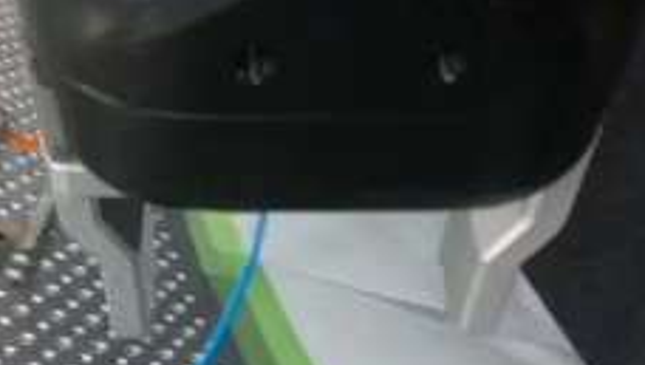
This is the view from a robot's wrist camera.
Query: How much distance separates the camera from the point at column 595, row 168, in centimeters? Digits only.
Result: 83.1
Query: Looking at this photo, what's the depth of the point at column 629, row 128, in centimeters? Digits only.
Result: 81.3
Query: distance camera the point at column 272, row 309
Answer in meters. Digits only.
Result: 0.549
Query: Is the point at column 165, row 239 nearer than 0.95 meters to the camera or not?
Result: Yes.
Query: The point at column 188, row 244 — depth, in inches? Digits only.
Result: 22.1
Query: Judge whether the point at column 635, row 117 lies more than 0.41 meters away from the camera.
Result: Yes.
